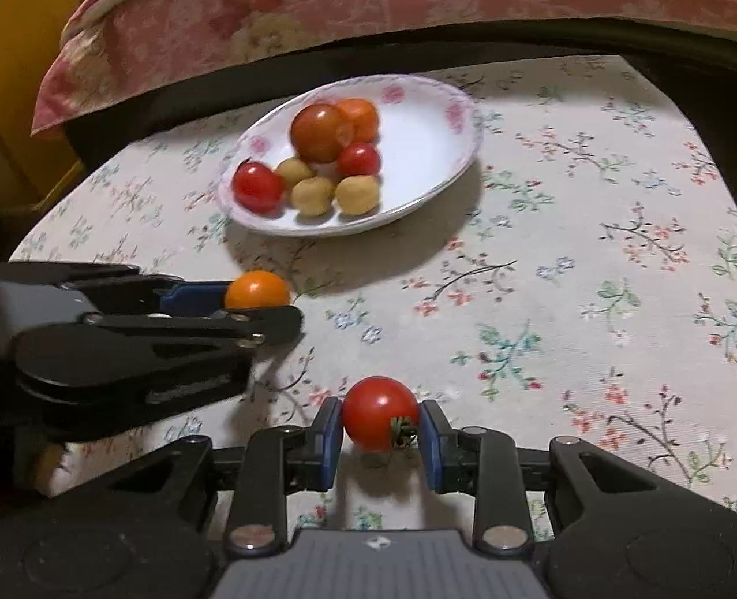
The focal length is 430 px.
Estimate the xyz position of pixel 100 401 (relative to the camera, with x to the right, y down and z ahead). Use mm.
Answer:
(-77, 29, 104)

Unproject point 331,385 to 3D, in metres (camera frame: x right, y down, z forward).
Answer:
(-0.018, 0.042, 0.207)

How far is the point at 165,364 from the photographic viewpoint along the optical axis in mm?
124

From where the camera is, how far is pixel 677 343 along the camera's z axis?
0.563 feet

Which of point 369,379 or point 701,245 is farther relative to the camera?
point 701,245

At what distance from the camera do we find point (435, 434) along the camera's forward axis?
108mm

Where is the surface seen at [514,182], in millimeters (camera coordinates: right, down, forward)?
(94, -76, 259)

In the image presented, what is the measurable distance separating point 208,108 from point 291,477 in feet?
1.396

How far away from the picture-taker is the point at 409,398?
136mm

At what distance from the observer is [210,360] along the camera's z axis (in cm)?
13.9

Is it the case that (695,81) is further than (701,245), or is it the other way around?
(695,81)

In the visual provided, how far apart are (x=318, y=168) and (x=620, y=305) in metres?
0.206

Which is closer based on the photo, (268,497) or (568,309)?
(268,497)

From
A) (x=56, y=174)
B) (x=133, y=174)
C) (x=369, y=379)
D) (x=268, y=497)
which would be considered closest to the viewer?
(x=268, y=497)

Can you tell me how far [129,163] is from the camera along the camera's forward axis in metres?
0.402

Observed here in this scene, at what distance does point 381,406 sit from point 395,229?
0.487 feet

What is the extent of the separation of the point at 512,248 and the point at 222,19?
0.334 meters

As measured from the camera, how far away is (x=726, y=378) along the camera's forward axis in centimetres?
15.3

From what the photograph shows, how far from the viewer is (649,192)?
0.748ft

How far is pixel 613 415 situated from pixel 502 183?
161 mm

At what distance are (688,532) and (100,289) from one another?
0.714 ft

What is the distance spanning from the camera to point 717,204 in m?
0.209

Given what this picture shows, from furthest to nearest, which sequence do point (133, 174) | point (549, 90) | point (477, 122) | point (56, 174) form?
1. point (56, 174)
2. point (133, 174)
3. point (549, 90)
4. point (477, 122)
